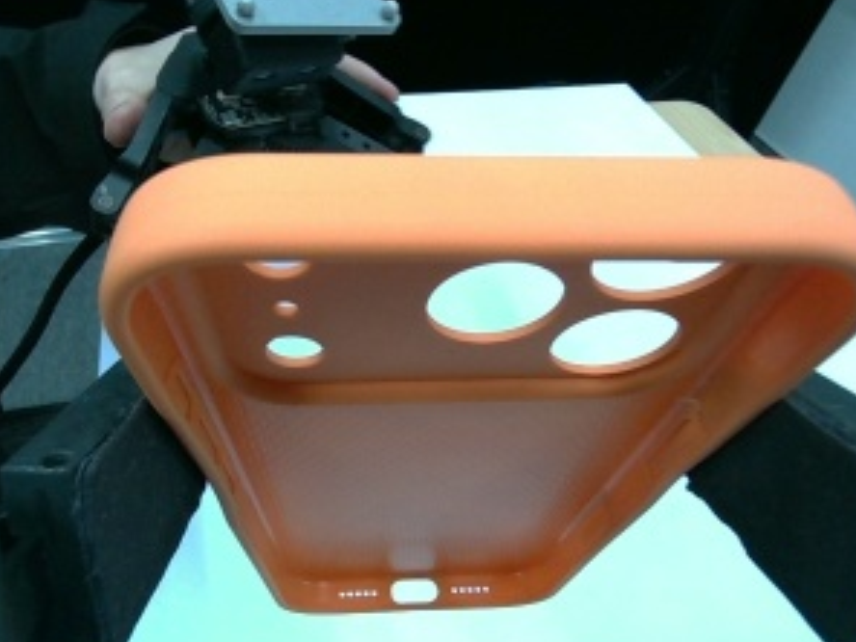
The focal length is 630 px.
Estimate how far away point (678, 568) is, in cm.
30.0
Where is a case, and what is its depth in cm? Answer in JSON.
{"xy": [475, 406], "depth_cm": 8.1}
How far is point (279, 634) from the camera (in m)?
0.267
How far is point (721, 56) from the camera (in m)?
1.431
